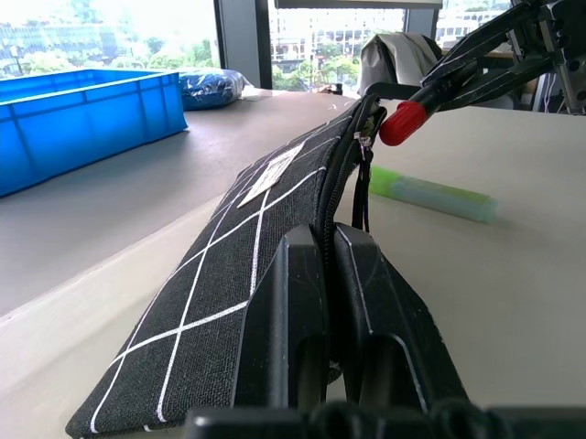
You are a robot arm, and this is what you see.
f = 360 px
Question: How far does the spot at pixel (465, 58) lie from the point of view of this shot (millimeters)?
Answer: 216

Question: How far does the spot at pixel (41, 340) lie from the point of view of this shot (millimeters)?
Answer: 174

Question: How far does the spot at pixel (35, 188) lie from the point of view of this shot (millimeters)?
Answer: 374

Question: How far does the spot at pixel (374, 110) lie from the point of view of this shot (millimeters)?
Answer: 158

